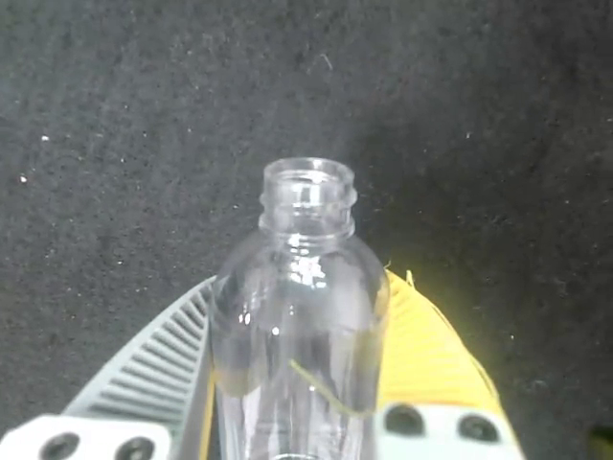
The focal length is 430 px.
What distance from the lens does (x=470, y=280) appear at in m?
0.145

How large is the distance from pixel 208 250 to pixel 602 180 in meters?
0.123

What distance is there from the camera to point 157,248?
14.5 cm

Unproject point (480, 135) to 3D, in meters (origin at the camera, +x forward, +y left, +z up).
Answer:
(0.127, -0.054, 0.026)

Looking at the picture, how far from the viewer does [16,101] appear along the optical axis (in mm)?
129

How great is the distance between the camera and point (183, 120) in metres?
0.129

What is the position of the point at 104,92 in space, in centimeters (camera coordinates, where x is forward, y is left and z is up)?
(12.7, 5.5, 3.8)

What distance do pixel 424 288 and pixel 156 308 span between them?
93 millimetres

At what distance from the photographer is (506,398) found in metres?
0.162

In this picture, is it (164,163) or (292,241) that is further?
(164,163)

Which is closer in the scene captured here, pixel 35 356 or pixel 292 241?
pixel 292 241

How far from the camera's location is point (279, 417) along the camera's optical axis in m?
0.097

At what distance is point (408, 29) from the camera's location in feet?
0.387

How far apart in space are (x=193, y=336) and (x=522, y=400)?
0.129 metres

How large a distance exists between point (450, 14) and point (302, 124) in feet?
0.159

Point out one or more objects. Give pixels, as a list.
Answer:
- clear bottle (308, 287)

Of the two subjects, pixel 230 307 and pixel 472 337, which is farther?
pixel 472 337

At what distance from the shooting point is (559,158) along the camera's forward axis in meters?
0.129
